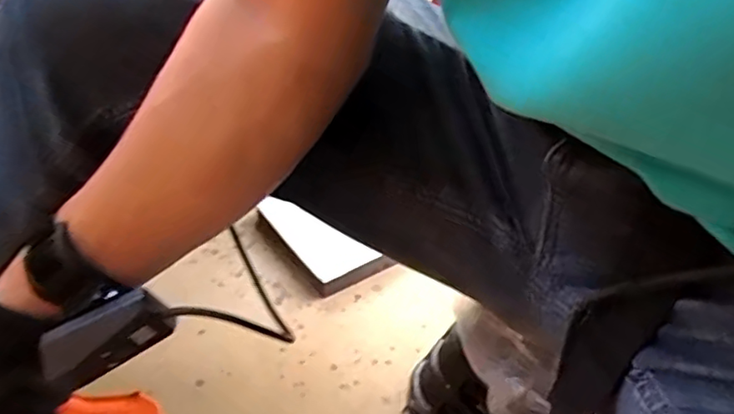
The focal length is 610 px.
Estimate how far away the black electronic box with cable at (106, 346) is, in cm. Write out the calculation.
Opposite edges: (44, 375), (165, 306)
True size ≈ 7.9 cm
Size in the image = √((165 − 44)² + (375 − 306)²) = 139 px
Distance = focal length × true size ÷ size in the image = 610 × 7.9 ÷ 139 = 34.7 cm
